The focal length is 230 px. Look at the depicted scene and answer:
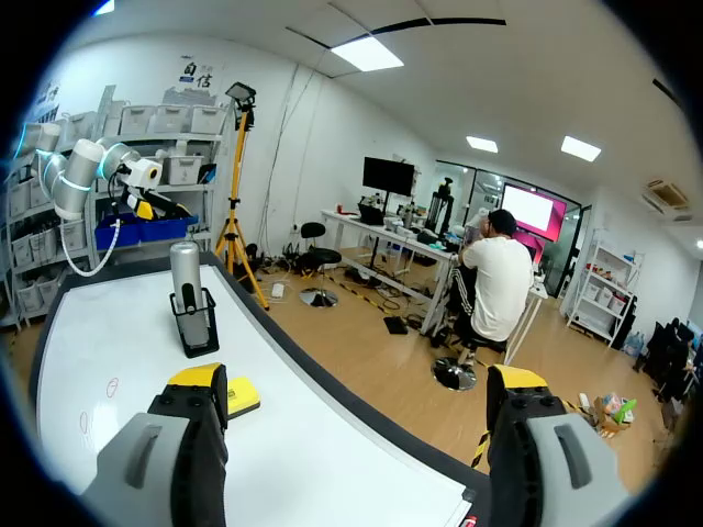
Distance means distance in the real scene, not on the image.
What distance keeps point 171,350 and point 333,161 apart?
10.749ft

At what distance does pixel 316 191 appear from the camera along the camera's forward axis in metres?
3.10

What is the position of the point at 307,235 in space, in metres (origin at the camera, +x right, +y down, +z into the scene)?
(-0.456, -0.303, 2.065)

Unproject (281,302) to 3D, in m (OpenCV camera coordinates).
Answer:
(-0.689, 0.309, 2.030)

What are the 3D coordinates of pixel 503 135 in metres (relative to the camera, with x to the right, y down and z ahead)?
(2.519, -2.290, 2.902)

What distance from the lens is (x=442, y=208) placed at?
393.9cm

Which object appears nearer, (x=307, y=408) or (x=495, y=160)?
(x=307, y=408)

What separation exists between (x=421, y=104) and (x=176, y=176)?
3505 millimetres

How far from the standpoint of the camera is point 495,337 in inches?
46.57

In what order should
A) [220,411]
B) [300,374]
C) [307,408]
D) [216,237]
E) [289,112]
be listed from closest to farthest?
[220,411] → [307,408] → [300,374] → [216,237] → [289,112]

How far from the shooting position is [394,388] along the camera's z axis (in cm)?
132.4

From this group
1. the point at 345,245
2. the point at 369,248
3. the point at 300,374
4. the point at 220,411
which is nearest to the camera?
the point at 220,411

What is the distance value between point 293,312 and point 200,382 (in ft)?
6.41

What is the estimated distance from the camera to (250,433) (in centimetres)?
22.9

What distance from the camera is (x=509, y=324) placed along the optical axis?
113.8 centimetres

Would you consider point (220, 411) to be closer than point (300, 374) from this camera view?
Yes

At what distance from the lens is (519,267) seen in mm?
1083

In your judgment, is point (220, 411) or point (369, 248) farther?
point (369, 248)

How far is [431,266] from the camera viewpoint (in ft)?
13.55

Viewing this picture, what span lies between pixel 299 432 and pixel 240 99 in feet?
6.70

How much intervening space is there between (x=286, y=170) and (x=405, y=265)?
2.21m

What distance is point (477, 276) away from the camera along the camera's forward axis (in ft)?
4.14

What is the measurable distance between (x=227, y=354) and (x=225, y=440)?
17.9 cm
